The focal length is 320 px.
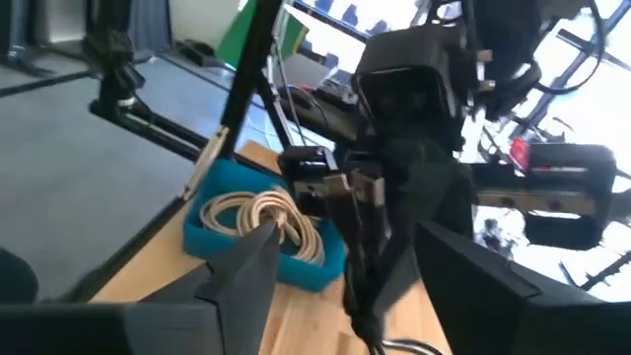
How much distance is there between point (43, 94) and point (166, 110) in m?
0.69

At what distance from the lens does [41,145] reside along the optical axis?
1527mm

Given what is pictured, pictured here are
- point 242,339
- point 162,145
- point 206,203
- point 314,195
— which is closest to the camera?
point 242,339

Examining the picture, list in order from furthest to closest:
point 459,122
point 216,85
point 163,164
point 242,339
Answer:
point 216,85, point 163,164, point 459,122, point 242,339

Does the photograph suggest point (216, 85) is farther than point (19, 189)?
Yes

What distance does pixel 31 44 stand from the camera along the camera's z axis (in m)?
2.10

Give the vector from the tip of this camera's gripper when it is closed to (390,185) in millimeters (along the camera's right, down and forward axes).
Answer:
(26, -14, 60)

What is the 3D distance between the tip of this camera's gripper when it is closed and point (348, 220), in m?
0.03

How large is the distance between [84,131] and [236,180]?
5.330ft

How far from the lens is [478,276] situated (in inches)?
2.79

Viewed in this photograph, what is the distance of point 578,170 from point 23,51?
114.65 inches

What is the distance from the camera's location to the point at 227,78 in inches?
129.57

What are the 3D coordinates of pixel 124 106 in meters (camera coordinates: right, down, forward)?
(-0.398, -0.145, 0.640)

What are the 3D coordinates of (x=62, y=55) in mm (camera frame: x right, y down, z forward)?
(-1837, -866, 2237)

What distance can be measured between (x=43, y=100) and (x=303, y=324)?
2.15m

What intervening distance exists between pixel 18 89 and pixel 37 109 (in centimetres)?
21.9

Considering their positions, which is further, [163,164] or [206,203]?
[163,164]

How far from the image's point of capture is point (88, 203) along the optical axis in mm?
1379

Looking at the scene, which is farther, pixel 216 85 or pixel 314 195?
pixel 216 85

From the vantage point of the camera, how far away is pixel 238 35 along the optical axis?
10.728 ft

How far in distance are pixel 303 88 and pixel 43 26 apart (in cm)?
222.4

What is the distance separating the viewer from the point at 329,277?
1.618 feet

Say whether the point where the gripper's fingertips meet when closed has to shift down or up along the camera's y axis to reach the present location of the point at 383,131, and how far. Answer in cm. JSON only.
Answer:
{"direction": "up", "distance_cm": 4.6}

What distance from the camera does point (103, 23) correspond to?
0.54 meters

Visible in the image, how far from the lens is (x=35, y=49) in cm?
214.6

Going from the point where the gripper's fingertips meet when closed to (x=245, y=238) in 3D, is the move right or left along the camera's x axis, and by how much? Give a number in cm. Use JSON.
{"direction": "left", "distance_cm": 3.2}

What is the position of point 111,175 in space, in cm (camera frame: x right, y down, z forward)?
(-103.4, -1.4, 156.1)
